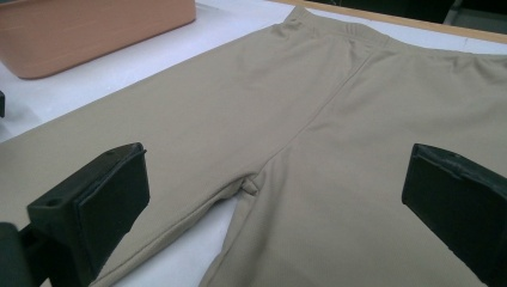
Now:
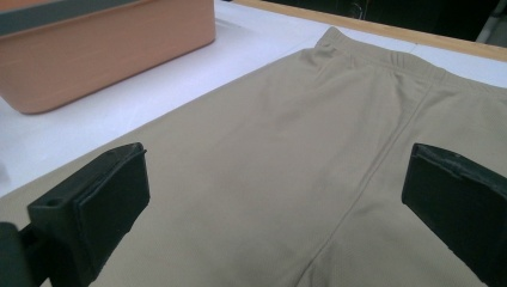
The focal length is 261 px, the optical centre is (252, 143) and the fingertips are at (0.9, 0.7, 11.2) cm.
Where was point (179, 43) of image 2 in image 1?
[164, 20]
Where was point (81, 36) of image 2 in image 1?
[77, 7]
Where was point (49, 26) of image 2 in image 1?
out of view
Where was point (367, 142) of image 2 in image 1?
[322, 87]
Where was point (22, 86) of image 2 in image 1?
[22, 51]
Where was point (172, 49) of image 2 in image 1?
[157, 25]
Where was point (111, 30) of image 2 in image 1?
[103, 3]
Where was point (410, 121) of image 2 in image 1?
[357, 72]
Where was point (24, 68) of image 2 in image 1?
[24, 34]
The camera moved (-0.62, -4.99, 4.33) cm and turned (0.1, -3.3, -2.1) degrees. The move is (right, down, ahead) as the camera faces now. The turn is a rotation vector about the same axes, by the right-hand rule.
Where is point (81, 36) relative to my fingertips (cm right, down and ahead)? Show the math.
Same point in image 1: (77, 7)
Lens distortion: small
Corrected for the turn = (77, 7) rotated by (-0.1, 3.3, 2.1) degrees = (103, 7)
Parallax in y = 7 - 36 = -29 px
Pixels from centre = 7 - 143 = -136 px
Depth = (focal length × move down - pixels from centre × move ahead) / parallax = (261 × (-4.99) - (-136) × 4.33) / (-29) = (-1302.39 - (-588.88)) / (-29) = -713.51 / (-29) = 24.6 cm
Right of the camera ≈ -16.4 cm
Down from the camera ≈ -10.2 cm
Offset = (right, down, depth) - fingertips = (-16.4, -10.2, 24.6) - (0.9, 0.7, 11.2) = (-17.3, -10.9, 13.4) cm
Is that point where the fingertips would close? no
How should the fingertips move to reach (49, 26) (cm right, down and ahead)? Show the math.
Same point in image 1: out of view, so can't triangulate
Depth ≈ 22.0 cm
Right of the camera ≈ -17.3 cm
Down from the camera ≈ -9.9 cm
Offset = (right, down, depth) - fingertips = (-17.3, -9.9, 22.0) - (0.9, 0.7, 11.2) = (-18.2, -10.6, 10.8) cm
Is that point where the fingertips would close? no
